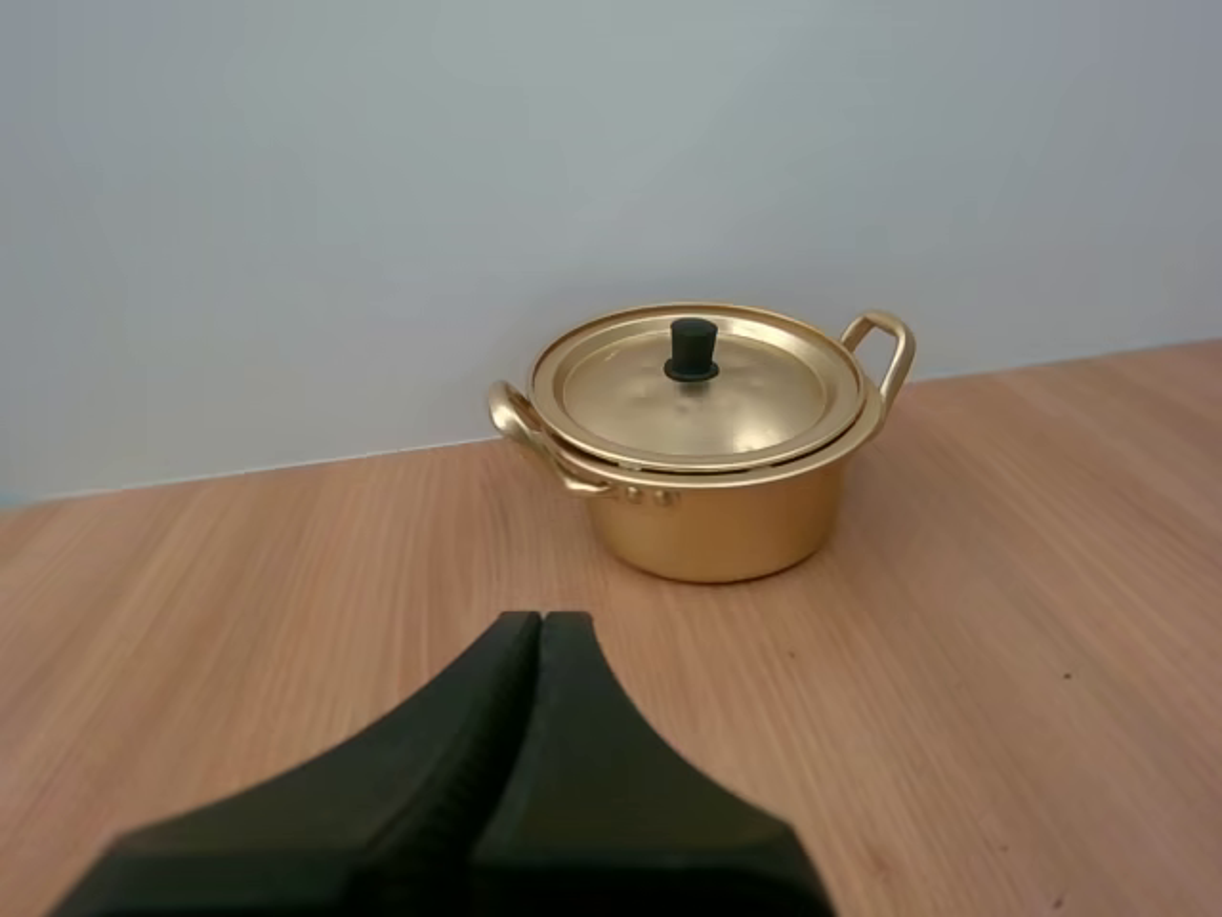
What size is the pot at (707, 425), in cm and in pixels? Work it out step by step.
Physical span ≈ 15.3 cm
Opposite edges: (501, 433), (856, 450)
Span in pixels = √((856 − 501)² + (450 − 433)²) = 355 px
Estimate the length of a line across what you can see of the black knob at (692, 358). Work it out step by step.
Physical span ≈ 3.1 cm
Opposite edges: (692, 318), (692, 381)
Span in pixels = 381 − 318 = 63 px
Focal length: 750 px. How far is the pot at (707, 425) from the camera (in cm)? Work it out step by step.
Distance = focal length × physical span / span in pixels = 750 × 15.3 / 355 = 32.3 cm
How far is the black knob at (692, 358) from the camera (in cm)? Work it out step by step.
Distance = focal length × physical span / span in pixels = 750 × 3.1 / 63 = 36.9 cm
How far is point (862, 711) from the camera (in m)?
0.280
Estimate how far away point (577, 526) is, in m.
0.403
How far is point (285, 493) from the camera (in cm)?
46.2
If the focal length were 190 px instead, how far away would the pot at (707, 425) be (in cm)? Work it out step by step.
Distance = focal length × physical span / span in pixels = 190 × 15.3 / 355 = 8.2 cm
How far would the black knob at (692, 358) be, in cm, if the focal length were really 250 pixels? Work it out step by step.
Distance = focal length × physical span / span in pixels = 250 × 3.1 / 63 = 12.3 cm
